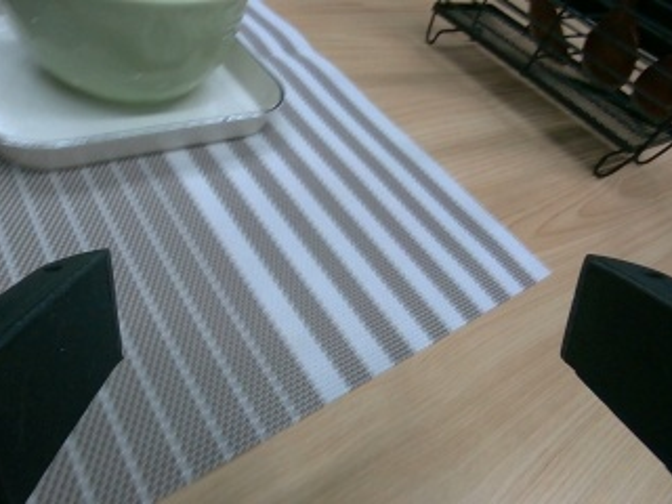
Please tell me whether the bowl at pixel <129, 40> or the rack at pixel <610, 85> is farther from the camera.
The rack.
how far behind the spot at <64, 404>, depth-wise, is the plate at pixel <64, 120> in centimeters?
14.0 cm.
Answer this for the image: the spot at <456, 160> closer to the camera than the spot at <324, 360>? (yes/no)
No.
Estimate the distance between the camera and the mat at pixel <274, 261>. Report lengths in centimeters.
19.4 cm.
From the camera, how far is the spot at <292, 129> in centimeters?
26.3 cm.
Can you tell how far the spot at <370, 475> is from the camera in centimeters?
14.8 cm.
Give me the depth of the spot at <649, 127>. Report lengths in centimeters.
33.9 cm.
What's the depth to the spot at <313, 263> in centimeters?
20.0 cm.
